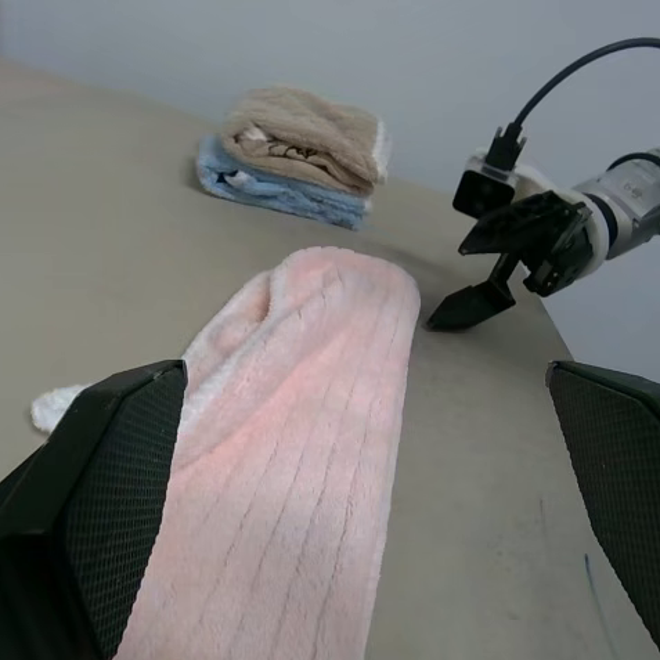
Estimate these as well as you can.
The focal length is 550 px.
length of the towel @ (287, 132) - 13.6 cm.
